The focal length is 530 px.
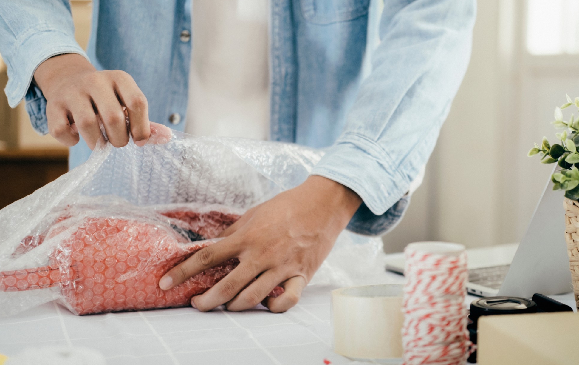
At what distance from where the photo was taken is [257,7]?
1039mm

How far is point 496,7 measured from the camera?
2.08m

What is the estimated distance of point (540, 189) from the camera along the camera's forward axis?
2.05m

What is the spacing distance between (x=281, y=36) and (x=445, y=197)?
1.54m

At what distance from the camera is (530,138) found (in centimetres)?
209

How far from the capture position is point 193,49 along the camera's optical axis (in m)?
1.06

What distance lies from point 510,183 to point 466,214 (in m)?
0.23

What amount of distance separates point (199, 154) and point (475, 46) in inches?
71.0

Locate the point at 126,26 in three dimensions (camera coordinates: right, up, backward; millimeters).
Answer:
(-299, 286, -976)

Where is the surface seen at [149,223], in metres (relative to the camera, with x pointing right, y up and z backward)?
(-0.17, -0.05, -0.64)

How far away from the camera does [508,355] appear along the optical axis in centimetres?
34

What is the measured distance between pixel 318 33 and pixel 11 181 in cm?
199

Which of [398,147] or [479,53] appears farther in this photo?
[479,53]

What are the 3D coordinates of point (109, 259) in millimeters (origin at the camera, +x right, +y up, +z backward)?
(-200, -86, -593)

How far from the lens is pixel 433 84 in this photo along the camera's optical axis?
79 cm

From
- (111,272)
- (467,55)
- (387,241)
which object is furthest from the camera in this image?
(387,241)

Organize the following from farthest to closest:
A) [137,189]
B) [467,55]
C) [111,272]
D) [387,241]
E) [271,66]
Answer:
[387,241], [271,66], [467,55], [137,189], [111,272]

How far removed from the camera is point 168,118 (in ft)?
3.34

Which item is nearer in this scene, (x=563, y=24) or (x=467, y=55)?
(x=467, y=55)

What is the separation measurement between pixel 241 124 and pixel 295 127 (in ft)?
0.37

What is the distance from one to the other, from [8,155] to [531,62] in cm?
228

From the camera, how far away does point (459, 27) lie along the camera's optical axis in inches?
33.1

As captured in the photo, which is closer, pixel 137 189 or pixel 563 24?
pixel 137 189
